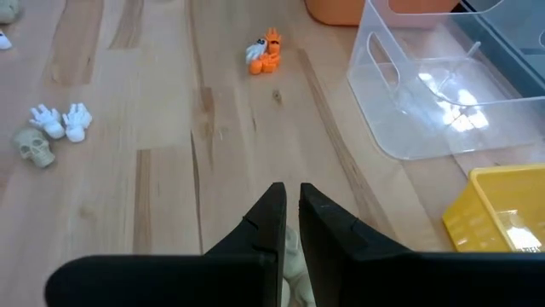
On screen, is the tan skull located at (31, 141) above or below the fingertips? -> Above.
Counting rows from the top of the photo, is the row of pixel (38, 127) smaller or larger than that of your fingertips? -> Smaller.
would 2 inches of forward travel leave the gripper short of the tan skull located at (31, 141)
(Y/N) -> Y.
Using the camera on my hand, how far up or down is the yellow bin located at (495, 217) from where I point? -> 1.4 inches down.
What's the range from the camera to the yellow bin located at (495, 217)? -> 6.3 inches.
